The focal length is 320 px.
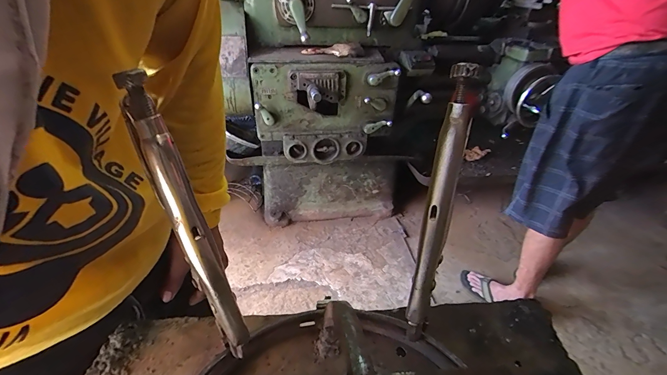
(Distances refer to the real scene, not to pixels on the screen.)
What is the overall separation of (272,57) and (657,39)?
3.353 feet

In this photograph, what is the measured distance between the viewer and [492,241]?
1.504m

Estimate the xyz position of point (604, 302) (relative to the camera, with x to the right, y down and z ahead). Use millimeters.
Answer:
(1068, 452, 1244)

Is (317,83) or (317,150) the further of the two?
(317,150)

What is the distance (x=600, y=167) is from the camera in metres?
0.822

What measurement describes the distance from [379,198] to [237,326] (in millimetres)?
1469

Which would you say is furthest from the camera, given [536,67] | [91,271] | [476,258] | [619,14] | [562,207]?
[476,258]

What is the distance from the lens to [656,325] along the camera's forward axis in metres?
1.135

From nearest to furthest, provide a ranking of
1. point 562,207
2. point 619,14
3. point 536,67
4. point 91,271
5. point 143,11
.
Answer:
point 143,11
point 91,271
point 619,14
point 562,207
point 536,67

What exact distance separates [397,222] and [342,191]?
0.320 m

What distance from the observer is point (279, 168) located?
143.9 cm

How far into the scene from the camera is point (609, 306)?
4.034ft

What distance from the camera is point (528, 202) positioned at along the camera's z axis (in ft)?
3.172

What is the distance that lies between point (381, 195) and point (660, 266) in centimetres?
121.0

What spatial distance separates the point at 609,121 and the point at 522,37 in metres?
0.602

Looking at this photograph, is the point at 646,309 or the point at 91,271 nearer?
the point at 91,271

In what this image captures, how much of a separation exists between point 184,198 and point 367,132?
45.79 inches

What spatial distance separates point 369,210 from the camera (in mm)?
1603

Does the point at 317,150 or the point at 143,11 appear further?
the point at 317,150

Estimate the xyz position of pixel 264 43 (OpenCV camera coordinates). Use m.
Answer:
(-0.250, -0.526, 1.153)

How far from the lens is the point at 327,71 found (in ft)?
3.718

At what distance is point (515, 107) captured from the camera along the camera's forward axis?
1175 mm

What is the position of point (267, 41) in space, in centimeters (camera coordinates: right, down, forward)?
(-24.4, -53.9, 116.4)
